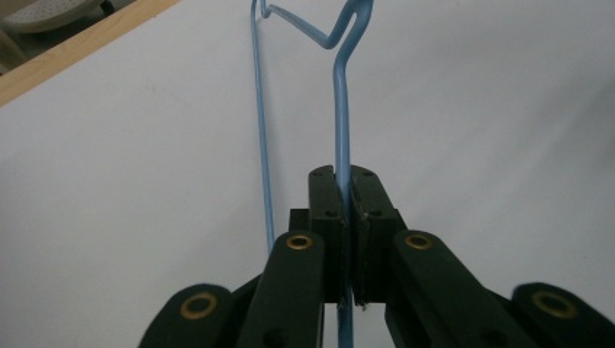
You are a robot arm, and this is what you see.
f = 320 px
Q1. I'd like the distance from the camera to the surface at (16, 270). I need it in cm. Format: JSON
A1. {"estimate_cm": 19.3}

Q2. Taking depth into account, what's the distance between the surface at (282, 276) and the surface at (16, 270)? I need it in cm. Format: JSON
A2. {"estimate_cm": 22.2}

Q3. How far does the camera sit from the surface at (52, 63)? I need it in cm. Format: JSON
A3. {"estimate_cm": 33.0}

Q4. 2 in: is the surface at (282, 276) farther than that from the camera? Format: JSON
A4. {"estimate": true}

